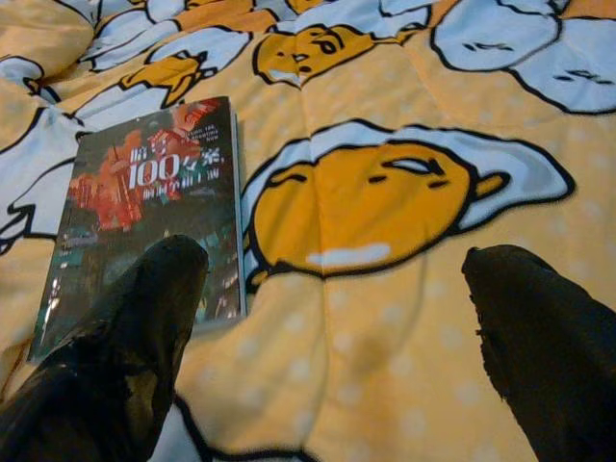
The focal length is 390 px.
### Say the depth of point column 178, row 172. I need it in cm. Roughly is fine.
29 cm

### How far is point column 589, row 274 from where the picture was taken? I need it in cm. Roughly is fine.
20 cm

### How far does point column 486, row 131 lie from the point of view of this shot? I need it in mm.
267 mm

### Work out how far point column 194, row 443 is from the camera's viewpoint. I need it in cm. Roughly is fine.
19 cm

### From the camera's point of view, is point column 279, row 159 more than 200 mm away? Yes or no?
yes

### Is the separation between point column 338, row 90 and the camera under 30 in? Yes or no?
yes

